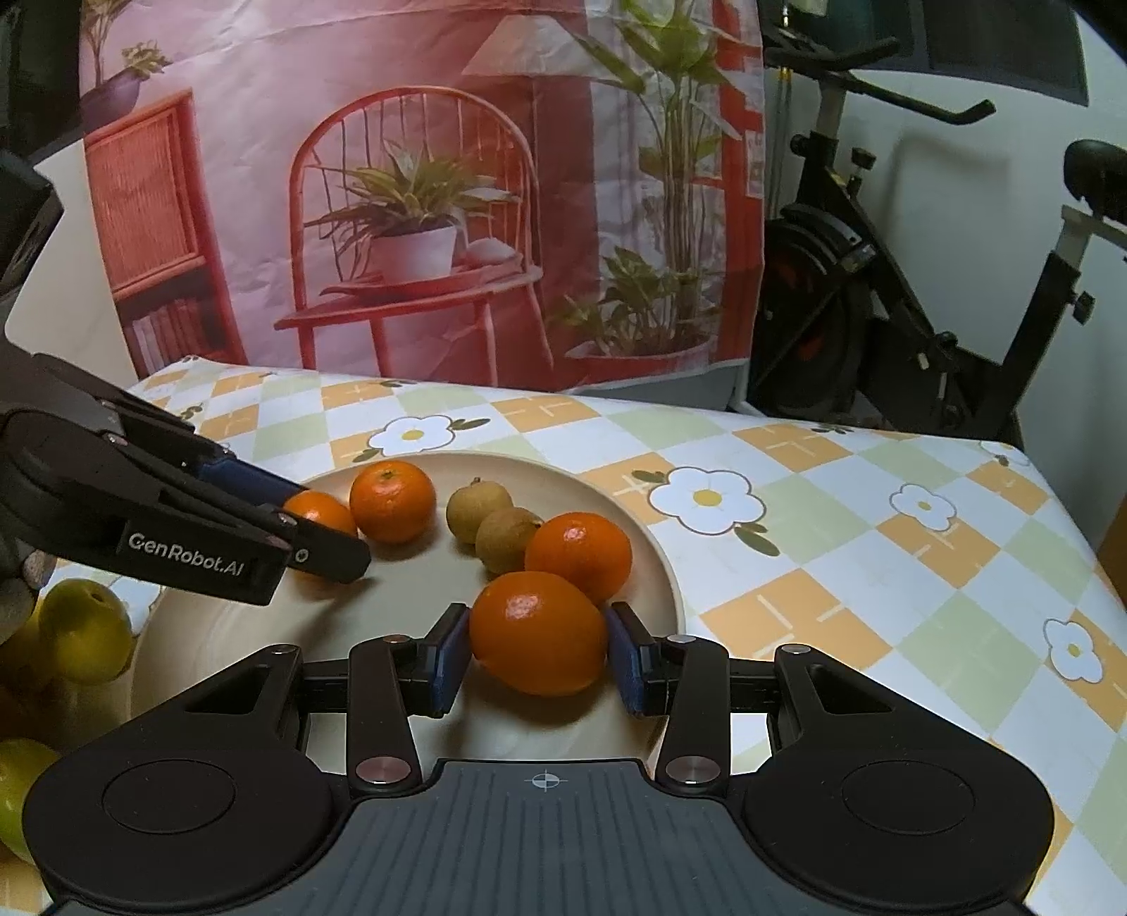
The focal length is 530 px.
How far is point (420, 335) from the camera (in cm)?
84.8
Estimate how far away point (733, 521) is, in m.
0.23
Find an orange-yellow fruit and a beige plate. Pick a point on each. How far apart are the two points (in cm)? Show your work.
Orange-yellow fruit: pixel (537, 634), depth ≈ 12.5 cm
Beige plate: pixel (194, 638), depth ≈ 17.1 cm
Offset across the image ≈ 13.8 cm
Depth offset = 17.1 − 12.5 = 4.6 cm
Distance = √(offset across the image² + depth offset²) = √(13.8² + 4.6²) = 14.5 cm
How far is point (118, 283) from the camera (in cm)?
58.7
